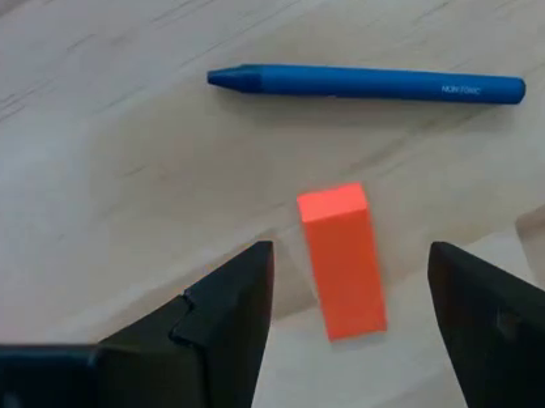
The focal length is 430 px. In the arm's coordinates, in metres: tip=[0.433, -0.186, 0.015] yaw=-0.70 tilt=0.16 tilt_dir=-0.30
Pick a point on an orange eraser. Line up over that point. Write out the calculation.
Orange eraser: pixel (341, 262)
Going straight down, the gripper lands at: (342, 231)
Error right in the image ≈ 0.000 m
Error up in the image ≈ -0.011 m
Image right, in the arm's axes = (cos(yaw), sin(yaw)) = (cos(-0.70), sin(-0.70)) = (0.765, -0.644)
Image up, in the arm's axes = (-sin(yaw), cos(yaw)) = (0.644, 0.765)
Move = error right × image right + error up × image up = 0.000 × (0.765, -0.644) + (-0.011) × (0.644, 0.765) = (-0.007, -0.008) m
Target = tip + move = (0.433, -0.186) + (-0.007, -0.008) = (0.426, -0.194) m
Distance to move = √((-0.007)² + (-0.008)²) = 0.011 m
Lined up already (within 0.02 m)? 0.011 < 0.02, so yes
